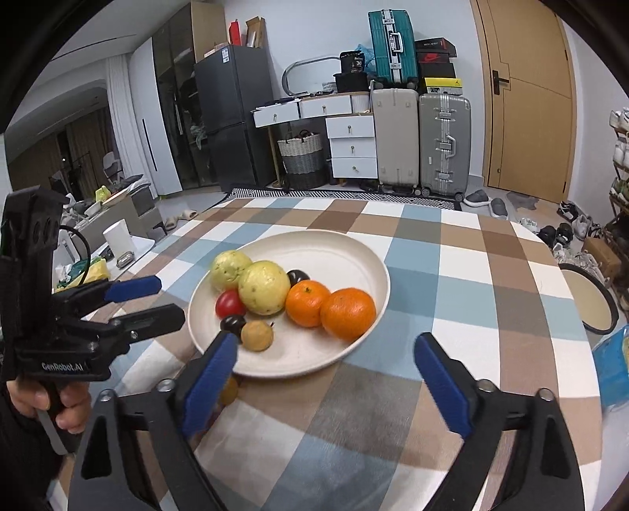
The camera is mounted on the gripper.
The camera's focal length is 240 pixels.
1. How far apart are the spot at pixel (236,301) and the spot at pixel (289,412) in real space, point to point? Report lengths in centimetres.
12 centimetres.
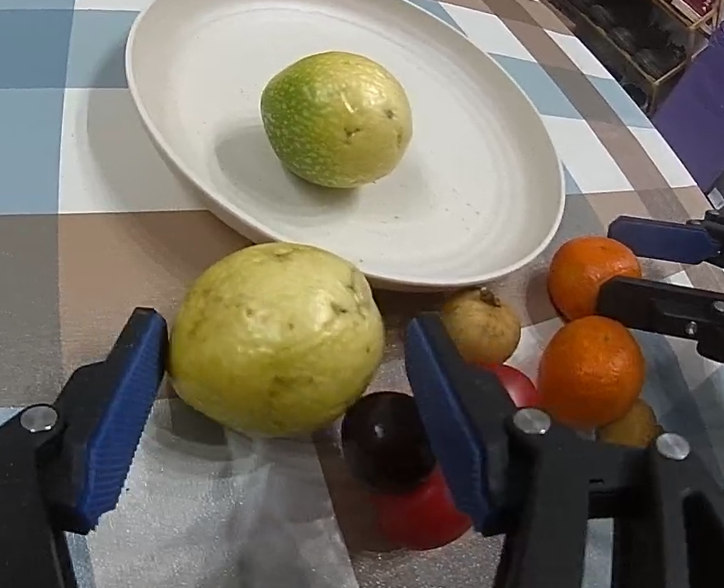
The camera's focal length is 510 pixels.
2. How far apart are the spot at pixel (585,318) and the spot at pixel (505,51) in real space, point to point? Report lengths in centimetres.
29 centimetres.
